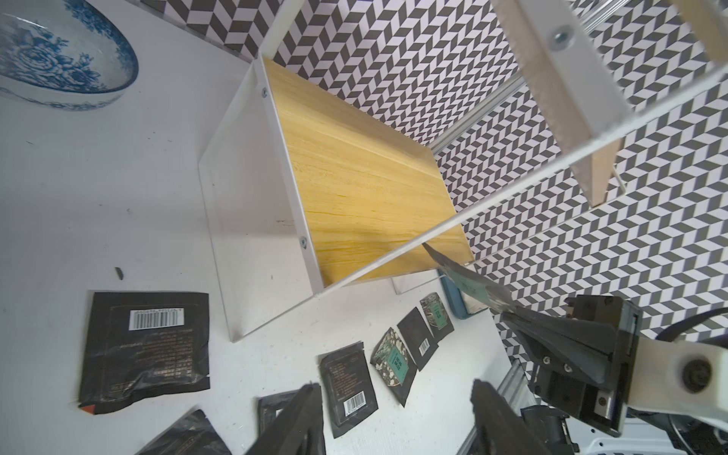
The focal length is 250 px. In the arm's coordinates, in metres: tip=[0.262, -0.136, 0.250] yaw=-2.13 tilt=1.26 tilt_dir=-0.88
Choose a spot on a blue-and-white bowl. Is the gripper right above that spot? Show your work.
Blue-and-white bowl: at (89, 51)
Where the gripper would land: (198, 424)
Gap right in the picture ≈ -0.213 m
Gap up in the picture ≈ 0.268 m
Picture right, in the arm's axes = (cos(yaw), sin(yaw)) = (cos(-2.13), sin(-2.13)) = (-0.531, -0.848)
Picture up, in the arm's axes = (-sin(yaw), cos(yaw)) = (0.848, -0.531)
Move = gap right × picture right + gap up × picture up = -0.213 × (-0.531, -0.848) + 0.268 × (0.848, -0.531) = (0.340, 0.038) m
Target = tip + move = (0.262, -0.136) + (0.340, 0.038) = (0.602, -0.098) m
Length of the move = √(0.340² + 0.038²) = 0.342 m
Lined up (within 0.02 m)? 0.342 ≥ 0.02, so no
